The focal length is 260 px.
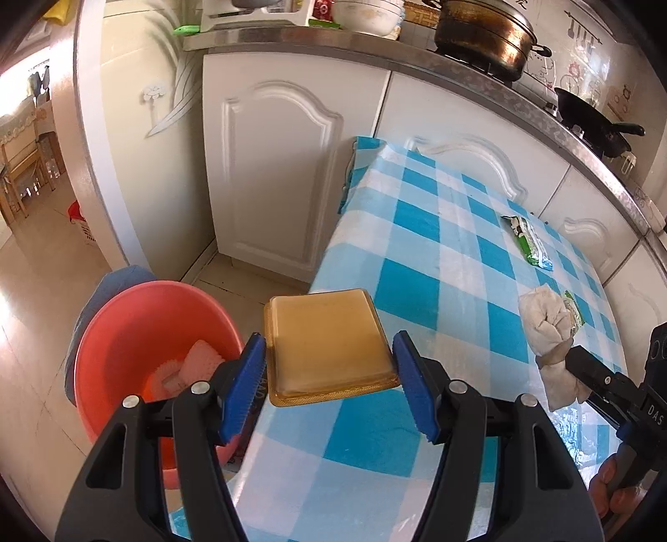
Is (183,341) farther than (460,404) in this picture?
Yes

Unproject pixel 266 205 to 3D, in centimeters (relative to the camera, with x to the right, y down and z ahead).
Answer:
(-16.1, -17.1, 62.4)

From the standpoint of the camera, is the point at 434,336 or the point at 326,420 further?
the point at 434,336

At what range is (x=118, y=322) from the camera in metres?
0.232

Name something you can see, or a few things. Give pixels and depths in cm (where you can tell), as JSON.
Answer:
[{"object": "doorway", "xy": [21, 138]}, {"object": "floor", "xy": [29, 267]}, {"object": "cabinets", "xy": [271, 167], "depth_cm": 53.9}]

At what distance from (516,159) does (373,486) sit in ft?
1.793

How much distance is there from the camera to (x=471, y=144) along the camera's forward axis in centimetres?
38.2

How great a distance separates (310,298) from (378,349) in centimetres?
4.4

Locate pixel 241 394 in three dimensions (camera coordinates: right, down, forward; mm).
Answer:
(-32, 44, 82)

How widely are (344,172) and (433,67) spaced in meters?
0.285

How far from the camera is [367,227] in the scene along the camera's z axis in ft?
0.804

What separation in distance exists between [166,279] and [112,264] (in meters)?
0.191

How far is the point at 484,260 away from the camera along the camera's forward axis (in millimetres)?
257

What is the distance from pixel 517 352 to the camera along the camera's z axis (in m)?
0.182

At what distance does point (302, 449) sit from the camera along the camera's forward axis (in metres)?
0.116

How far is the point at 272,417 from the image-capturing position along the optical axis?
0.408 ft

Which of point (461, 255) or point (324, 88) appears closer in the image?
point (461, 255)

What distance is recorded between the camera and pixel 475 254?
259mm
